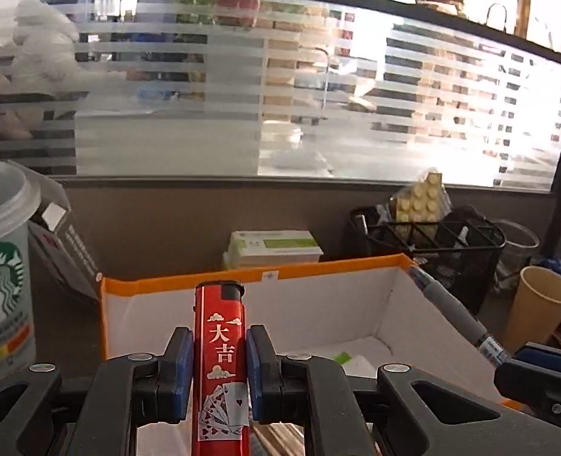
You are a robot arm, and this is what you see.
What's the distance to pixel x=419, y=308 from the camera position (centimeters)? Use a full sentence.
The z-distance from the camera to pixel x=419, y=308 is 41.1 cm.
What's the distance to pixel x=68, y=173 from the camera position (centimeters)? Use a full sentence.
The z-distance from the camera to pixel x=68, y=173 is 43.6 cm.
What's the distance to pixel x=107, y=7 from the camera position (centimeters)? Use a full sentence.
The z-distance from the camera to pixel x=107, y=7 is 37.2 cm.
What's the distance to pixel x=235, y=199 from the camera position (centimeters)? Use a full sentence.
The z-distance from the camera to pixel x=235, y=199 is 49.3 cm.
